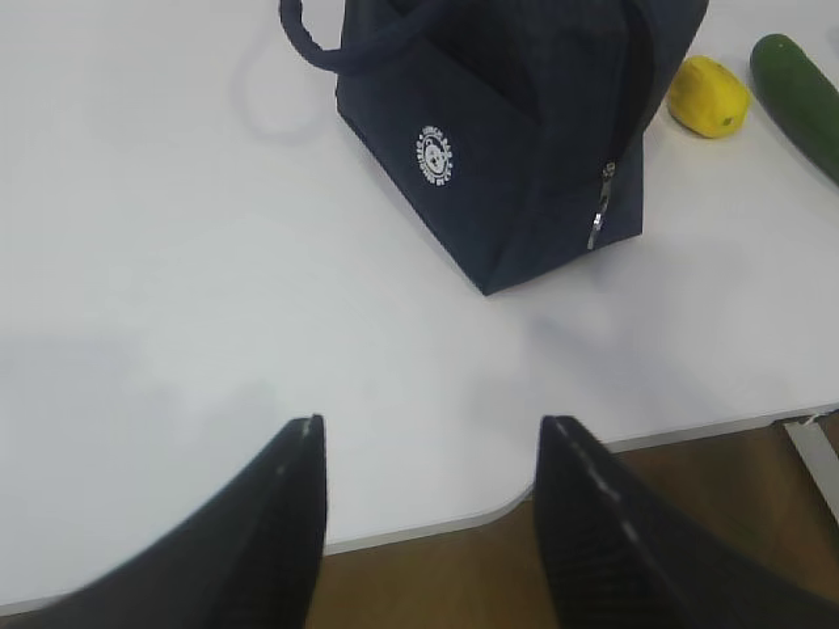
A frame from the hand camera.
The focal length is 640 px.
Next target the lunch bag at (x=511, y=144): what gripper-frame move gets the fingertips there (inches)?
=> 1.3 inches right, then 1.5 inches up, then 7.0 inches forward
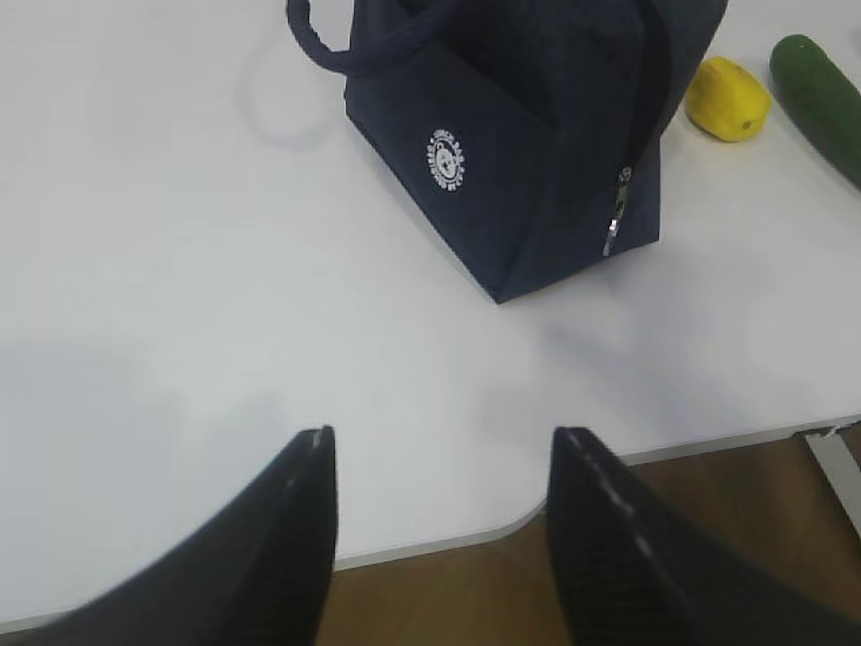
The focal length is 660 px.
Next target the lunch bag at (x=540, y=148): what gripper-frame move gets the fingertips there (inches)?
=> 1.5 inches right, then 1.5 inches up, then 6.7 inches forward
